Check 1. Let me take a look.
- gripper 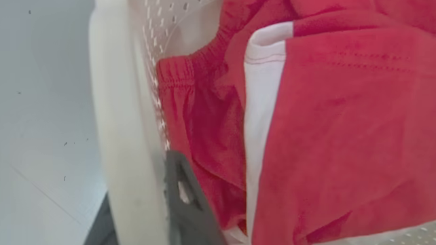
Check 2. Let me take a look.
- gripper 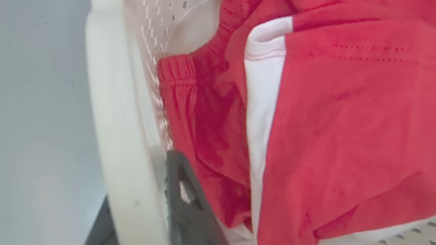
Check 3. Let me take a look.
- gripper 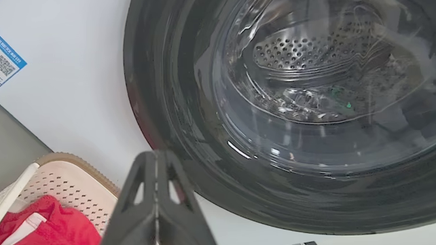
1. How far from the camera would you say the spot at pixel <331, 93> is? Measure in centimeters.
45.2 cm from the camera.
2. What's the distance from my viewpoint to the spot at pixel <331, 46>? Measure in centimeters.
About 40.9 cm.
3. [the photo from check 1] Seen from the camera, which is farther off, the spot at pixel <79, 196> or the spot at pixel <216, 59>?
The spot at pixel <79, 196>, I'd say.
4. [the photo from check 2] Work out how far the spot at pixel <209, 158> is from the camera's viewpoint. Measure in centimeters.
The depth is 17.8 cm.
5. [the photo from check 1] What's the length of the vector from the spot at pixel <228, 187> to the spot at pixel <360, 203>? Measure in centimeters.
That's roughly 6.6 cm.
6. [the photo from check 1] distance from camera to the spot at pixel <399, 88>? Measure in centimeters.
It's about 15.2 cm away.
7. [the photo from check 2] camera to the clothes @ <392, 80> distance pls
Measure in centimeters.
Looks like 14.2 cm.
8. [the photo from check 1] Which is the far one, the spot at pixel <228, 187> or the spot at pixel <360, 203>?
Farther: the spot at pixel <228, 187>
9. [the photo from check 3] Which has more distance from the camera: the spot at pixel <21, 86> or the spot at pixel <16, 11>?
The spot at pixel <21, 86>, it's more distant.
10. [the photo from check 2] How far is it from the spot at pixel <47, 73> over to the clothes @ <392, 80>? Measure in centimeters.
Looks like 38.1 cm.
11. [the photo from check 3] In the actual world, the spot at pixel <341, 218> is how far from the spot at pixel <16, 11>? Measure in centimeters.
My estimate is 51.3 cm.
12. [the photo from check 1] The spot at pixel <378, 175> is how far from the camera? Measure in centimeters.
16.0 cm.
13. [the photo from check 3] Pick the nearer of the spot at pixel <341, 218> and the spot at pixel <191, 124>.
The spot at pixel <191, 124> is nearer.
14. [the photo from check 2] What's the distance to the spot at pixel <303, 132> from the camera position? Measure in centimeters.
Close to 14.7 cm.
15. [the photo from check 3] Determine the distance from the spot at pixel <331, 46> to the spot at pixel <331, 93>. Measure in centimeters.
Around 6.8 cm, point to point.
